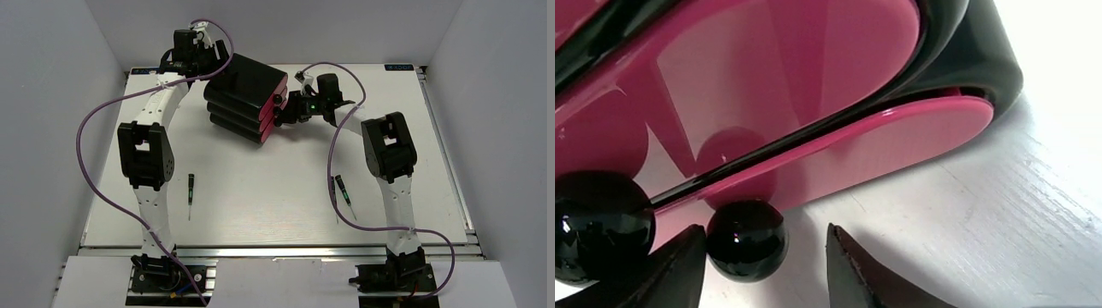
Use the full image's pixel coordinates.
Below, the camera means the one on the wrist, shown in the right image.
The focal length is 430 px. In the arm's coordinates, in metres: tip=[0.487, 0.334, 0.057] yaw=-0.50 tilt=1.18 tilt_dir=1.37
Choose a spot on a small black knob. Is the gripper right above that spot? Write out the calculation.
Small black knob: pixel (745, 240)
Going straight down, the gripper lands at: (765, 234)
Offset right in the picture ≈ 0.004 m
Offset up in the picture ≈ -0.003 m
Picture right, in the arm's axes = (cos(yaw), sin(yaw)) = (cos(-0.50), sin(-0.50)) = (0.878, -0.479)
Picture up, in the arm's axes = (-sin(yaw), cos(yaw)) = (0.479, 0.878)
Move = offset right * picture right + offset up * picture up = 0.004 * (0.878, -0.479) + (-0.003) * (0.479, 0.878) = (0.002, -0.005) m
New position = tip + move = (0.487, 0.334) + (0.002, -0.005) = (0.489, 0.329) m
Length of the move = sqrt(0.002^2 + (-0.005)^2) = 0.005 m
Lined up (within 0.02 m)? 0.005 < 0.02, so yes
